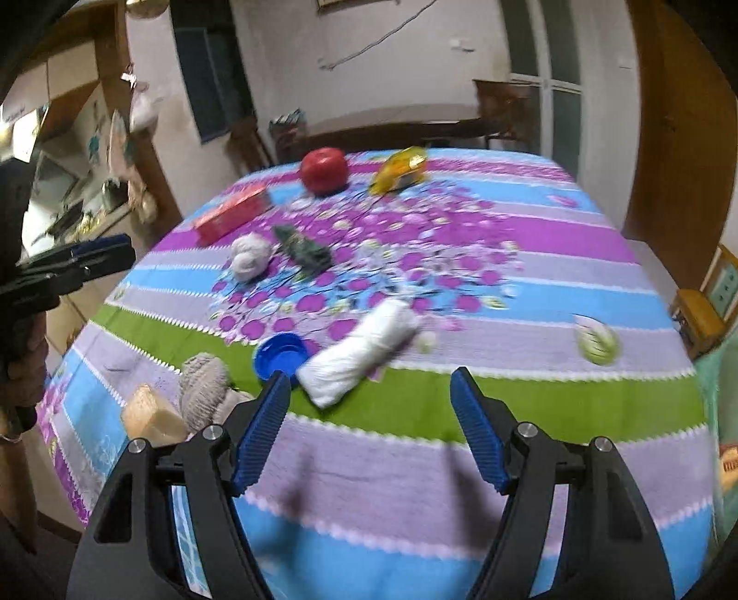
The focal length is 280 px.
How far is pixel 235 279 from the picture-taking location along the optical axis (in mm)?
273

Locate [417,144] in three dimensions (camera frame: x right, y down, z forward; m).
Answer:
(0.178, -0.614, 0.945)

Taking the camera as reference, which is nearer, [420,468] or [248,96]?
[420,468]

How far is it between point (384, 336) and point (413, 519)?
0.104 m

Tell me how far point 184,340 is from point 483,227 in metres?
0.313

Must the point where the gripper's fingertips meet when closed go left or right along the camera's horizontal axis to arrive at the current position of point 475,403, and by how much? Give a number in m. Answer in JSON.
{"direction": "right", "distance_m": 0.035}

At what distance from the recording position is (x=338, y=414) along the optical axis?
15.1 centimetres

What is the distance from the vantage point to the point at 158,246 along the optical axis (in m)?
0.437

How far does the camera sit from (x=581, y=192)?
31.6 cm

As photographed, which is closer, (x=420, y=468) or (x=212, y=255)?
(x=420, y=468)

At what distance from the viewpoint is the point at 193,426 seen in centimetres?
13.4

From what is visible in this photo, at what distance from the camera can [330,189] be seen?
40.1cm

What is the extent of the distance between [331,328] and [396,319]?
0.178 feet

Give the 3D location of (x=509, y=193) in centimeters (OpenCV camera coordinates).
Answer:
(18.8, -15.1, 32.8)

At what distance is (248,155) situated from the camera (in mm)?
1580

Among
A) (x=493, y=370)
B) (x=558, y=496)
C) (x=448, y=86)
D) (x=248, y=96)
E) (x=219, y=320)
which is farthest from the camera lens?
(x=248, y=96)

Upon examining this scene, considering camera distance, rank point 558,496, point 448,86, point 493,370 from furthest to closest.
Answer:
point 448,86
point 493,370
point 558,496

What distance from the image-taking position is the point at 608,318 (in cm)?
15.8

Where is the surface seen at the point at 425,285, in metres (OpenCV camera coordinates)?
(0.043, -0.016, 0.220)

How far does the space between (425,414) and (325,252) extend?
0.175 meters

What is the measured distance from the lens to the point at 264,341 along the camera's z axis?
0.669 ft

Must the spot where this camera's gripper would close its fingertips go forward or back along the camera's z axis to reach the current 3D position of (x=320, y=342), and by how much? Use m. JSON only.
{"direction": "forward", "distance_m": 0.065}

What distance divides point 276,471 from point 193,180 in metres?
1.694

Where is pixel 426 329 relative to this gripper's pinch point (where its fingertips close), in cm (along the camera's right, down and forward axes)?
(3.6, -2.1, 5.7)

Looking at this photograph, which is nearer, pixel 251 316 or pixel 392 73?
pixel 251 316

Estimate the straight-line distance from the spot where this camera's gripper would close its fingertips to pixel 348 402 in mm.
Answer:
35

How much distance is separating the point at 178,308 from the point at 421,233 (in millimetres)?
271
